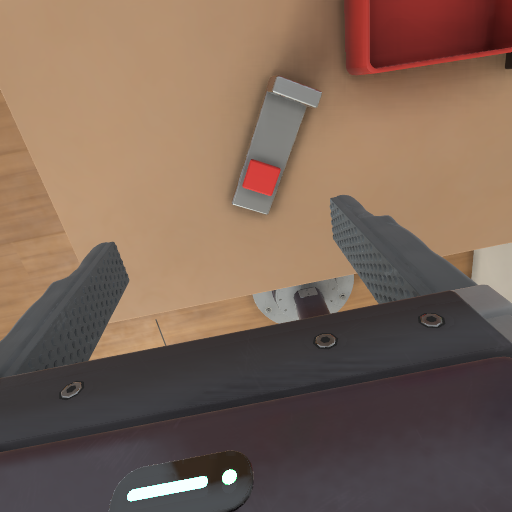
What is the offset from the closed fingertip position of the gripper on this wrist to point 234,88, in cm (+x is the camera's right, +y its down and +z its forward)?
(-0.2, -12.9, 10.5)

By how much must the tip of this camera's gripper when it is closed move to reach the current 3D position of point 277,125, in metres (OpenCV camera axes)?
(0.033, -0.101, 0.110)

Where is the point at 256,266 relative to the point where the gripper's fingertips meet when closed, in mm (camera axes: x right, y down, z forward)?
(16, 19, 176)

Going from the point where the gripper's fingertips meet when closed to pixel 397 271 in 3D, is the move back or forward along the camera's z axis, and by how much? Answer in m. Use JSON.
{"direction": "back", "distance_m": 0.078}

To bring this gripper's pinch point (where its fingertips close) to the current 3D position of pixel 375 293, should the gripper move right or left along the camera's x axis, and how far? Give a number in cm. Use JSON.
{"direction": "right", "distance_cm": 6.0}

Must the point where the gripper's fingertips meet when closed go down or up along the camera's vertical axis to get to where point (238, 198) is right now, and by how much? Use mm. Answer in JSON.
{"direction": "up", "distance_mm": 44}

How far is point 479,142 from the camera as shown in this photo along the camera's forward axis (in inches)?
12.74

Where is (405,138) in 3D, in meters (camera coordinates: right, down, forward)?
(0.134, -0.105, 0.317)

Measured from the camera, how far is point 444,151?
0.325 meters

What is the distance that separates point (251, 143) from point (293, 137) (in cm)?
3.6

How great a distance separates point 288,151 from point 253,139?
32 mm

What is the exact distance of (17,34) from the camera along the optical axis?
26.4 centimetres

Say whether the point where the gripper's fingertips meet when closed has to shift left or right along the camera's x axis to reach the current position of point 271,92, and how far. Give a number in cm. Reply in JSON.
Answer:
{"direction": "right", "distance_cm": 2.7}

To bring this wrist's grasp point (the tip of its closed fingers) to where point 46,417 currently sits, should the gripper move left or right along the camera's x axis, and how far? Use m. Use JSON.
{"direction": "left", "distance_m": 0.023}

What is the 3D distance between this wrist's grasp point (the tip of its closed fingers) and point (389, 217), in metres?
0.081

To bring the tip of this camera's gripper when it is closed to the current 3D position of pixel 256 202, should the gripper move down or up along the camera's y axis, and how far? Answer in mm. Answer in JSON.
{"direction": "up", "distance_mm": 40}

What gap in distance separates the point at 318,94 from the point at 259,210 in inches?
4.35

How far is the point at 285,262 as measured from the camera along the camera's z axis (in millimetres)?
361

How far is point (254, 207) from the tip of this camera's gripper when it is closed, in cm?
14.4

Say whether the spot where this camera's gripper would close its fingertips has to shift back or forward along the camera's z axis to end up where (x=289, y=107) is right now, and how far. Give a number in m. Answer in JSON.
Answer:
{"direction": "forward", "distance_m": 0.105}
